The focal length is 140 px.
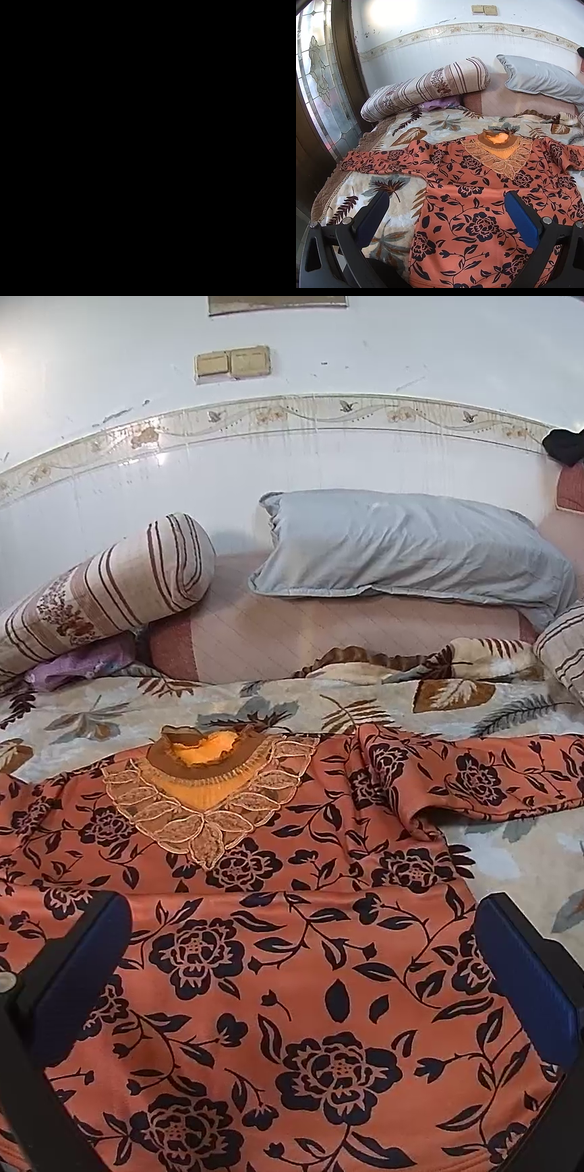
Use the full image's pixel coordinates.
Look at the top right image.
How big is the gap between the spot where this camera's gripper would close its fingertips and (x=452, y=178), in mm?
267

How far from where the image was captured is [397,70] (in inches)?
38.42

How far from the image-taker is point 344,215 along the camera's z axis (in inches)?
11.93

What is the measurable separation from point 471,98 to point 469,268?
29.02 inches

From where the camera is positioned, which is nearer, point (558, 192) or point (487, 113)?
point (558, 192)

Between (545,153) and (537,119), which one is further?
(537,119)

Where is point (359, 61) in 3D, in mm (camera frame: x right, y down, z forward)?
(-702, -725, 857)

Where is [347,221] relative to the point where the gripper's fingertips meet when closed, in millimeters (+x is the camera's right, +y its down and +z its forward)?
(-65, 5, -67)

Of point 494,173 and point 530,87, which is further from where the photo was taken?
point 530,87

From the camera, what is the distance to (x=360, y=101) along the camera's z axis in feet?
3.242

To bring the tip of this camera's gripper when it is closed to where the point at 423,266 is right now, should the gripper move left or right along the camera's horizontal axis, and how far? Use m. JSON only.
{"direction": "left", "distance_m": 0.043}

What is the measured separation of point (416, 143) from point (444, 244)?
34.9 cm

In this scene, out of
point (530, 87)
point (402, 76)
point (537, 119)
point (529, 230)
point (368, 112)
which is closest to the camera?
point (529, 230)

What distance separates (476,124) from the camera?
62.6cm

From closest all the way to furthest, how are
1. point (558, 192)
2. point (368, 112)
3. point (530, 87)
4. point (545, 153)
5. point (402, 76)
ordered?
point (558, 192)
point (545, 153)
point (530, 87)
point (368, 112)
point (402, 76)

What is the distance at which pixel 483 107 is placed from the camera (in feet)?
2.275

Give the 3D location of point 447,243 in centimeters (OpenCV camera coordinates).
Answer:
(1.3, 21.1, 23.3)

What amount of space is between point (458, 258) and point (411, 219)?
0.147m

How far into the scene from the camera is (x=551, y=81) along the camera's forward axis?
0.456 m

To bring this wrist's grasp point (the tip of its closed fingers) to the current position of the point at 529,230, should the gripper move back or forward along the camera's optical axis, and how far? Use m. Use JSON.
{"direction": "back", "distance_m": 0.071}

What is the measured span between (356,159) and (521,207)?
0.616 meters

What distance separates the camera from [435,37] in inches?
29.89

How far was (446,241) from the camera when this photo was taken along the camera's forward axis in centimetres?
23.7

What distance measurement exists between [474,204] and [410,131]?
0.449 metres

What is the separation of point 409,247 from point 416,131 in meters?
0.482

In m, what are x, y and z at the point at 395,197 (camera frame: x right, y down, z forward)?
(-0.128, 0.150, 0.354)

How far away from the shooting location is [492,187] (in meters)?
0.344
